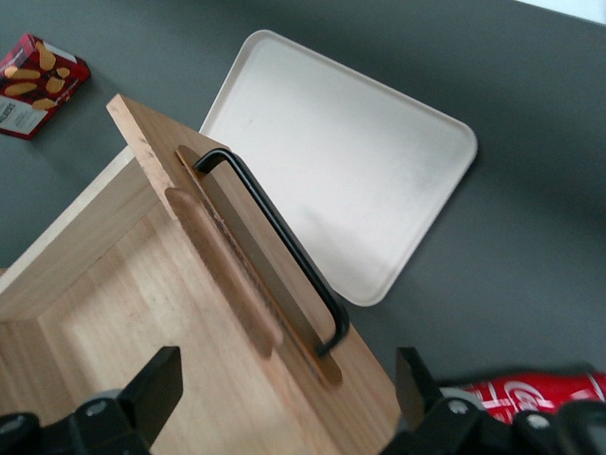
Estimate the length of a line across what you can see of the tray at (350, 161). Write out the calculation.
Actual span ≈ 37.6 cm
Opposite edges: (219, 90), (429, 227)
Apparent span = √((429 − 219)² + (227 − 90)²) = 251 px
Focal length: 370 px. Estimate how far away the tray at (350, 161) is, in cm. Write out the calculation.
Distance = focal length × actual span ÷ apparent span = 370 × 37.6 ÷ 251 = 55.4 cm
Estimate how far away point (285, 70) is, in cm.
53.9
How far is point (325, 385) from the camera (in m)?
0.20
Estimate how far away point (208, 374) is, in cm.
31.7
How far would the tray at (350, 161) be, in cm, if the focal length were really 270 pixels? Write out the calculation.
Distance = focal length × actual span ÷ apparent span = 270 × 37.6 ÷ 251 = 40.4 cm
